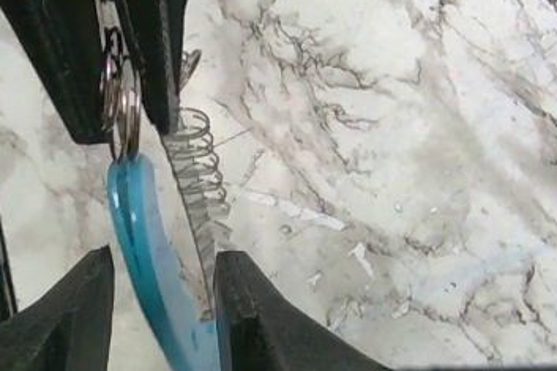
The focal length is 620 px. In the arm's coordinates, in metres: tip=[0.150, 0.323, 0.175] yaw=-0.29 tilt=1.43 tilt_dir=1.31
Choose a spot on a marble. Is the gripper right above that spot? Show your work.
Marble: at (439, 14)
Where the gripper would land: (163, 260)
Gap right in the picture ≈ 0.133 m
Gap up in the picture ≈ 0.213 m
Picture right, in the arm's axes = (cos(yaw), sin(yaw)) = (cos(-0.29), sin(-0.29)) = (0.958, -0.286)
Picture up, in the arm's axes = (-sin(yaw), cos(yaw)) = (0.286, 0.958)
Move = gap right × picture right + gap up × picture up = 0.133 × (0.958, -0.286) + 0.213 × (0.286, 0.958) = (0.188, 0.166) m
New position = tip + move = (0.150, 0.323) + (0.188, 0.166) = (0.338, 0.489) m
Length of the move = √(0.188² + 0.166²) = 0.251 m
Lined up (within 0.02 m)? 0.251 ≥ 0.02, so no
